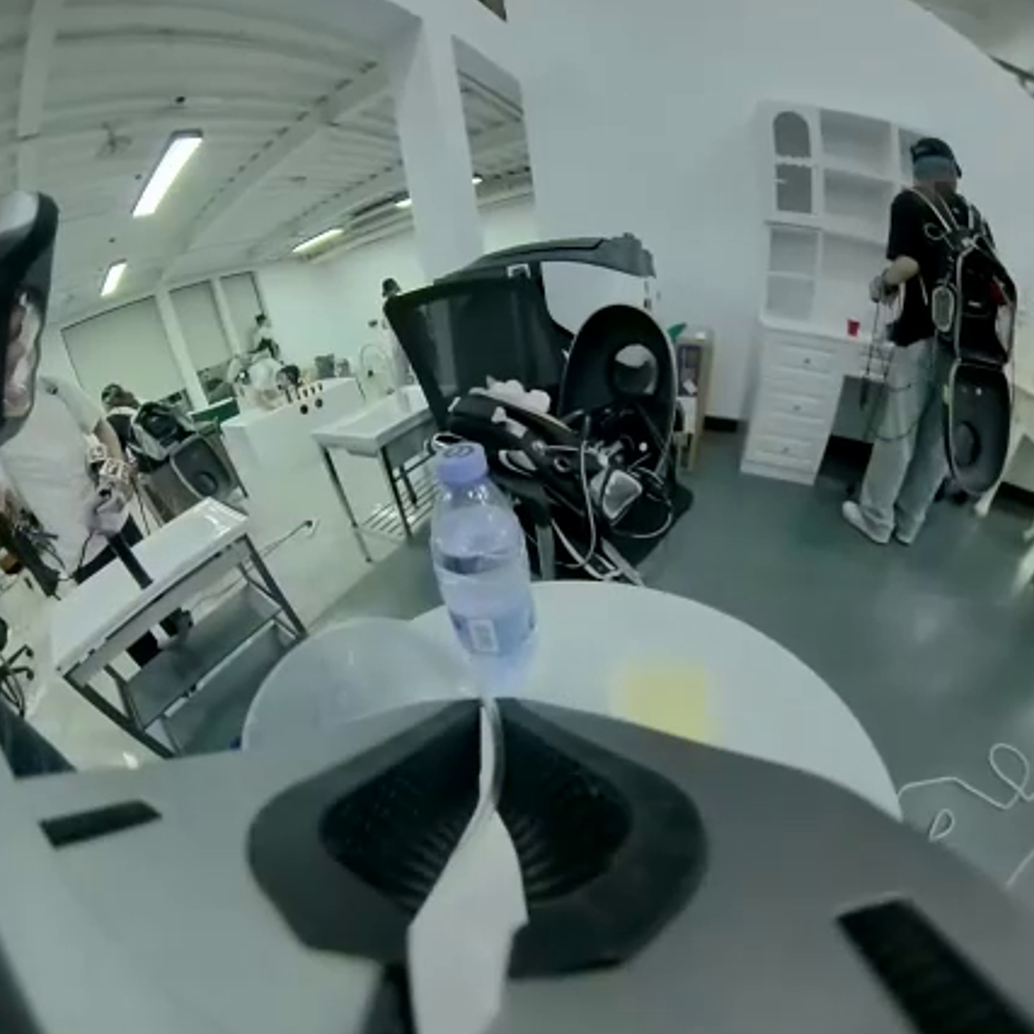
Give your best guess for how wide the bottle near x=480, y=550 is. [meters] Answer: 0.061 meters.
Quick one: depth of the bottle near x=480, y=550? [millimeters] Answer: 228 millimeters.
